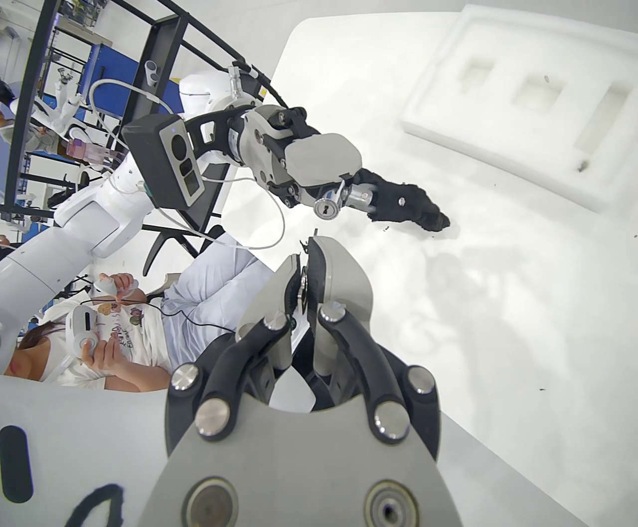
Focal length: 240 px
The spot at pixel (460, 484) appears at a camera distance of 31.3 in.
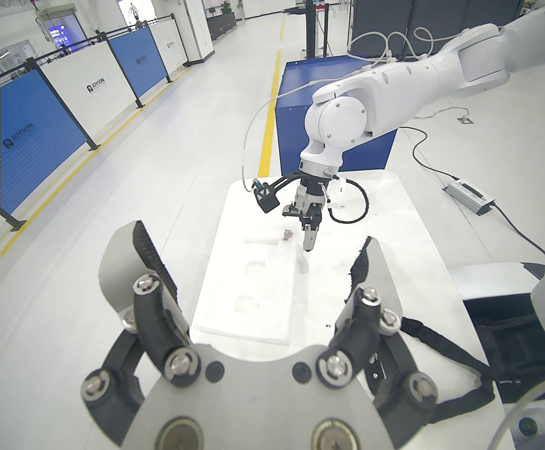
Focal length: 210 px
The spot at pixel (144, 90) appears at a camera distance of 150.4 in.
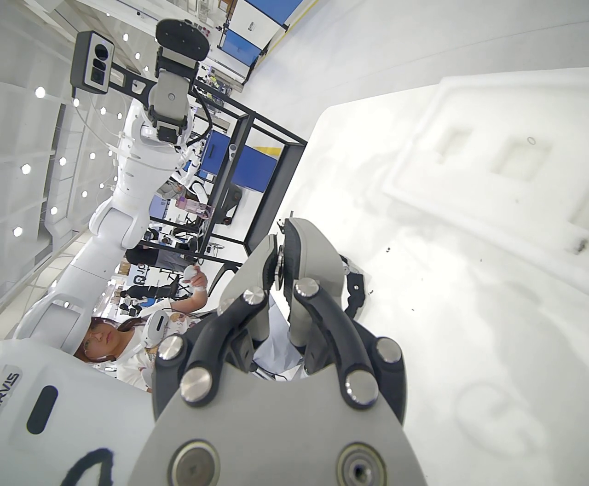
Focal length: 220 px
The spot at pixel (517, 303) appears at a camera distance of 8.8 in.
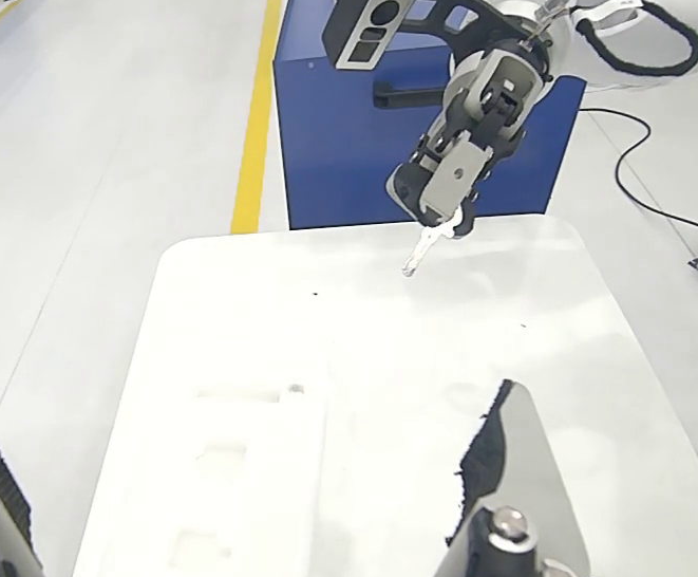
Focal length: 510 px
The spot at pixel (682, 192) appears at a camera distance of 75.2 in.
